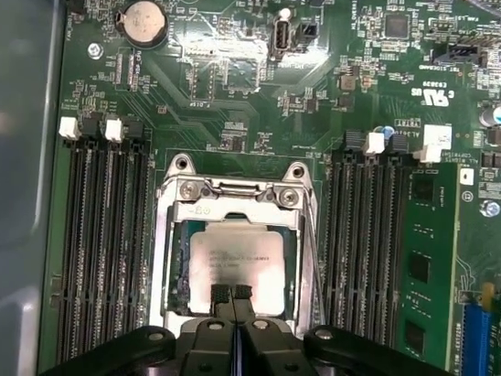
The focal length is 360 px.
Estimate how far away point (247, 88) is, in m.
0.176
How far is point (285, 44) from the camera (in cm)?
16.5
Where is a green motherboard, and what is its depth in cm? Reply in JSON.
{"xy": [261, 71], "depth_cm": 17.6}
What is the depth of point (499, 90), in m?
0.174
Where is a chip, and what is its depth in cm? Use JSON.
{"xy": [395, 23], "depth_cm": 17.5}
